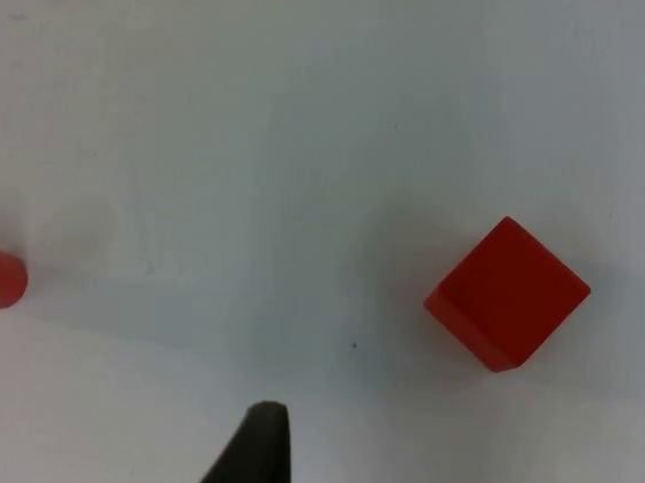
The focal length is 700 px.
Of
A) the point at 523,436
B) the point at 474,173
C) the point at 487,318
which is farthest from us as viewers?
the point at 474,173

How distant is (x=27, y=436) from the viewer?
1.141 feet

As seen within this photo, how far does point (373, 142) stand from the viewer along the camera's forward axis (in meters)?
0.385

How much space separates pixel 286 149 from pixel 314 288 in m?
0.079

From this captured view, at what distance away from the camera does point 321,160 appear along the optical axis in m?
0.383

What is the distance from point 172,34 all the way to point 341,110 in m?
0.106

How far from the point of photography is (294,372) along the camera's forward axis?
1.159 ft

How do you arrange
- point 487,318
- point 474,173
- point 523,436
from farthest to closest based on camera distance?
point 474,173 > point 523,436 > point 487,318

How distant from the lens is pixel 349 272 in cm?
36.6

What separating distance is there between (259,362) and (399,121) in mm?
150

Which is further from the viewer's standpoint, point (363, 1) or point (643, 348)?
point (363, 1)

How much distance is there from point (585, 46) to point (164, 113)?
0.772 feet

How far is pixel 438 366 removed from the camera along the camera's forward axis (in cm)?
35.2

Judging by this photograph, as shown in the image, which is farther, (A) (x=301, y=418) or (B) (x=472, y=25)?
(B) (x=472, y=25)

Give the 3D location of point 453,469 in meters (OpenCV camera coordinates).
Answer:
(0.063, 0.111, 0.339)

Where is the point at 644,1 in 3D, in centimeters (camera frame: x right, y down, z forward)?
(18.1, -13.5, 40.4)

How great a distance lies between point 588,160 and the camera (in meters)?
0.379

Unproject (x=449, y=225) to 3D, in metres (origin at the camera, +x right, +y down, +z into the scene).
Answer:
(0.067, -0.008, 0.371)

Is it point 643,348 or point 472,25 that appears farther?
point 472,25

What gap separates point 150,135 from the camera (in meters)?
0.389

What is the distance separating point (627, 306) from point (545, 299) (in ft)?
0.246

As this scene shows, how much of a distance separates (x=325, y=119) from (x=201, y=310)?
0.406 ft

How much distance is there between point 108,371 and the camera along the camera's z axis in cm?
35.5
